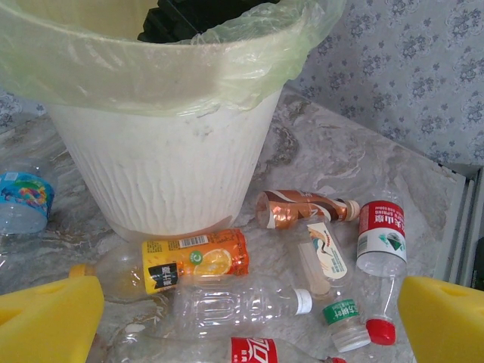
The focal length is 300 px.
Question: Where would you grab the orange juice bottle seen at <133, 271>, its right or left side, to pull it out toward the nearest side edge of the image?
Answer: left

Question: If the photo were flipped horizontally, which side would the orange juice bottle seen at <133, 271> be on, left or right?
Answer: right

